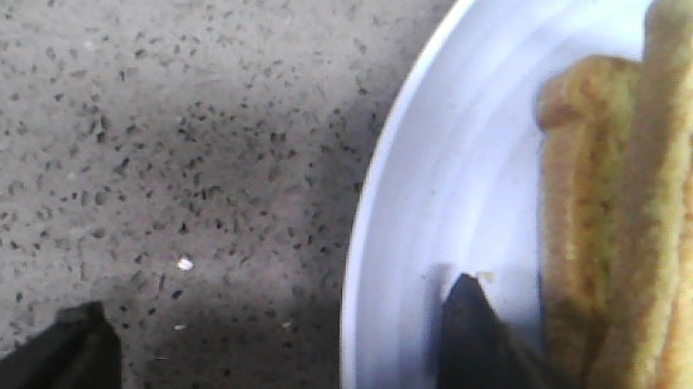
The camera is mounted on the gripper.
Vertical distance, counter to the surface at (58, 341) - 45 millimetres
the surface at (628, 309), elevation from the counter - 42 millimetres
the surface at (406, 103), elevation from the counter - 31 millimetres
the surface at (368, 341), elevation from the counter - 25 millimetres
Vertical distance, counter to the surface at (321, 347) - 0 millimetres
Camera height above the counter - 139 millimetres
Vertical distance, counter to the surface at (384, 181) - 29 millimetres
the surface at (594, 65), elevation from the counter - 21 millimetres
